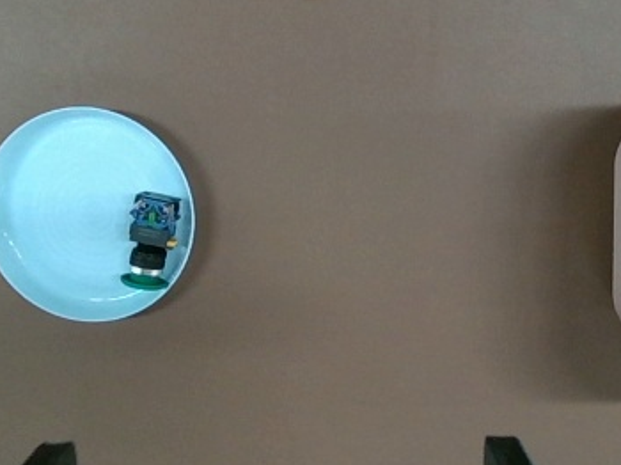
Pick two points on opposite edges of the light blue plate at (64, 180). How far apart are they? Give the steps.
Actual size ≈ 18.5 cm
Edges: (87, 107), (87, 320)
Size in pixels = 320 - 107 = 213 px
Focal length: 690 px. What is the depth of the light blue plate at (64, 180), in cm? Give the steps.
Depth = focal length * actual size / size in pixels = 690 * 18.5 / 213 = 59.9 cm
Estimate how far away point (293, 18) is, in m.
0.57
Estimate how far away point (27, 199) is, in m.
0.60
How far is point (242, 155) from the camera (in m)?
0.59
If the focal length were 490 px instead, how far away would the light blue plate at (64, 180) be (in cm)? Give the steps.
Depth = focal length * actual size / size in pixels = 490 * 18.5 / 213 = 42.6 cm
